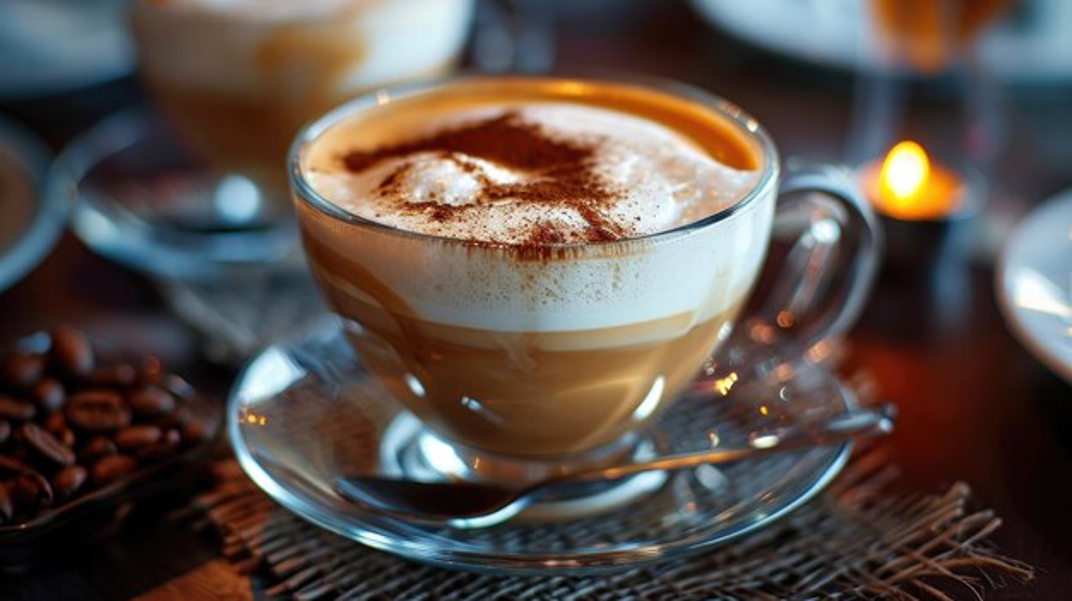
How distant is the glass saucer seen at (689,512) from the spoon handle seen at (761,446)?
approximately 2 cm
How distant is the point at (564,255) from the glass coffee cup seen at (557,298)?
approximately 1 cm
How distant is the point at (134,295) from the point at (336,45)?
approximately 9 cm
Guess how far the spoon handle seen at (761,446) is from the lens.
approximately 42 cm
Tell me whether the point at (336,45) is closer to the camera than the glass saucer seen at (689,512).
no
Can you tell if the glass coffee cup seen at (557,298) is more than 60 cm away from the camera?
no
